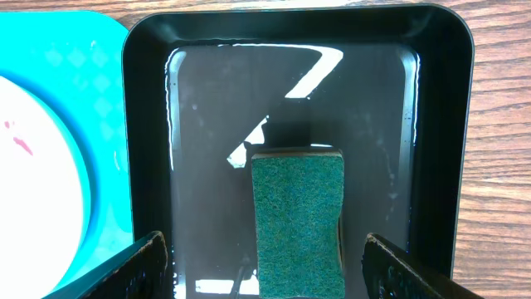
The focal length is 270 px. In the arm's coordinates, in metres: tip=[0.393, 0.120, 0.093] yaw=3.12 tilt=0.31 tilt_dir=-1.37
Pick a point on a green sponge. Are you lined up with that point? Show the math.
Green sponge: at (297, 178)
Going straight down, the gripper lands at: (271, 192)
Offset right in the image ≈ 0.016 m
Offset up in the image ≈ 0.008 m
Image right, in the arm's axes = (cos(yaw), sin(yaw)) = (cos(3.12), sin(3.12)) = (-1.000, 0.022)
Image up, in the arm's axes = (-sin(yaw), cos(yaw)) = (-0.022, -1.000)
Move = offset right * image right + offset up * image up = 0.016 * (-1.000, 0.022) + 0.008 * (-0.022, -1.000) = (-0.016, -0.008) m
Target = tip + move = (0.393, 0.120) + (-0.016, -0.008) = (0.377, 0.112) m
Distance to move = sqrt((-0.016)^2 + (-0.008)^2) = 0.018 m
Lined up (within 0.02 m)? 0.018 < 0.02, so yes
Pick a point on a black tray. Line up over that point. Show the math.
Black tray: at (421, 30)
Going straight down, the gripper lands at: (271, 192)
Offset right in the image ≈ 0.085 m
Offset up in the image ≈ 0.095 m
Image right, in the arm's axes = (cos(yaw), sin(yaw)) = (cos(3.12), sin(3.12)) = (-1.000, 0.022)
Image up, in the arm's axes = (-sin(yaw), cos(yaw)) = (-0.022, -1.000)
Move = offset right * image right + offset up * image up = 0.085 * (-1.000, 0.022) + 0.095 * (-0.022, -1.000) = (-0.087, -0.093) m
Target = tip + move = (0.393, 0.120) + (-0.087, -0.093) = (0.306, 0.027) m
Distance to move = sqrt((-0.087)^2 + (-0.093)^2) = 0.127 m
Lined up to begin with (within 0.02 m)? 0.127 >= 0.02, so no
